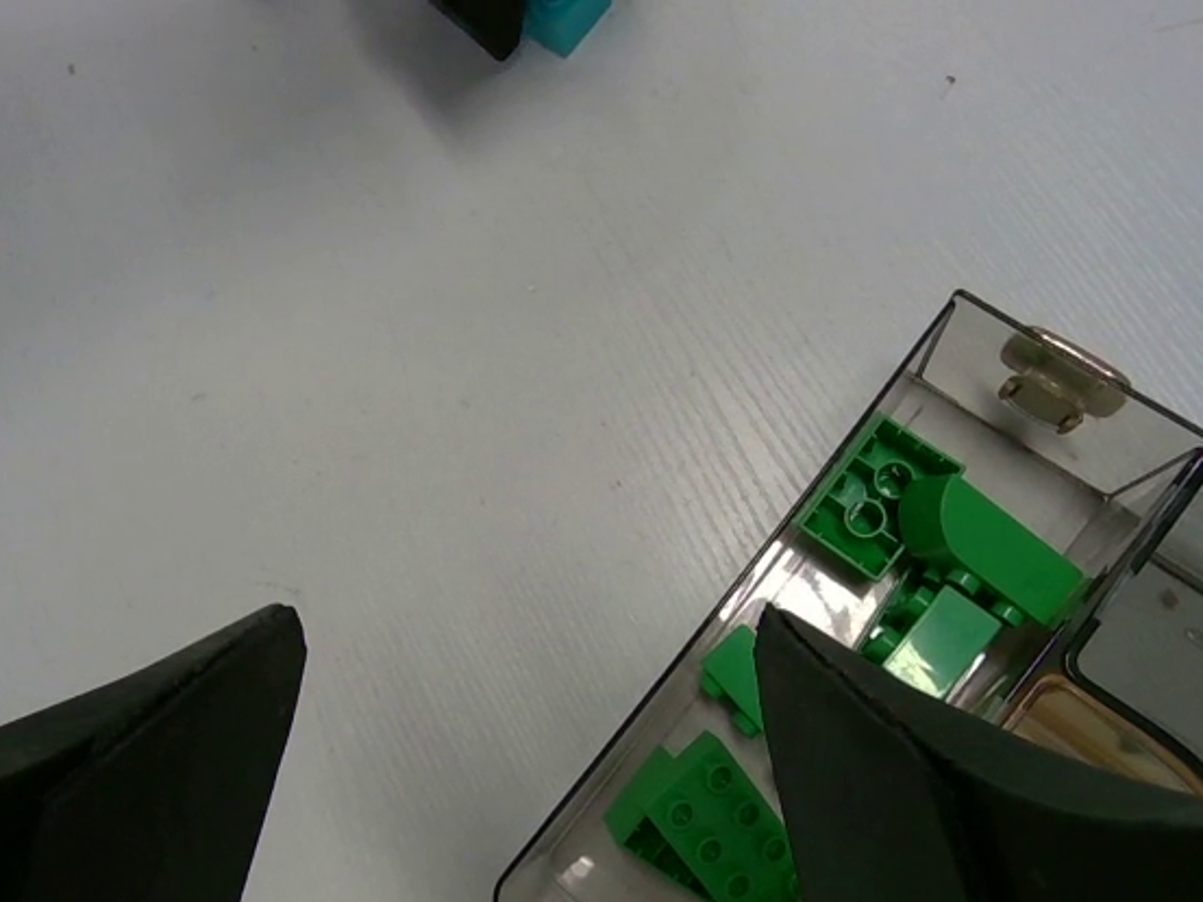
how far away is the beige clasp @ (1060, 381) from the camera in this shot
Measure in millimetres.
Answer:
254 millimetres
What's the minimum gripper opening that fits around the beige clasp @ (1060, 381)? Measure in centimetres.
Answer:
2.4 centimetres
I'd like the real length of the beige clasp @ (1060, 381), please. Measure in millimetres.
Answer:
37 millimetres
